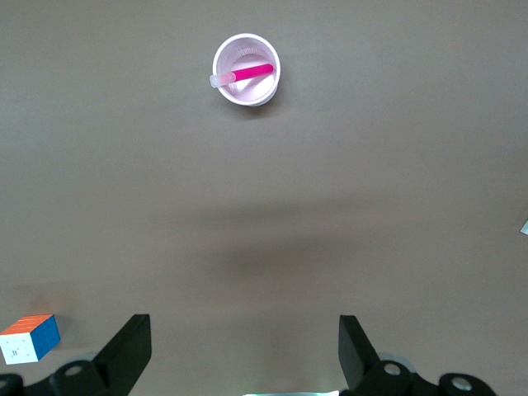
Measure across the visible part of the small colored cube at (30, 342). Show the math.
Physical span ≈ 8.5 cm
Edges: (25, 317), (34, 362)
Span in the image = √((34 - 25)² + (362 - 317)²) = 46 px
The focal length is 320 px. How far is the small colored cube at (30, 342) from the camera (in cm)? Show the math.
Depth = focal length · physical span / span in the image = 320 · 8.5 / 46 = 59.1 cm
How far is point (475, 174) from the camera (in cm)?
53.4
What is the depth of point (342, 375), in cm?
62.5
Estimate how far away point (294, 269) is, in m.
0.579
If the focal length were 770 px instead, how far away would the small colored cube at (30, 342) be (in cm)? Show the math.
Depth = focal length · physical span / span in the image = 770 · 8.5 / 46 = 142.3 cm
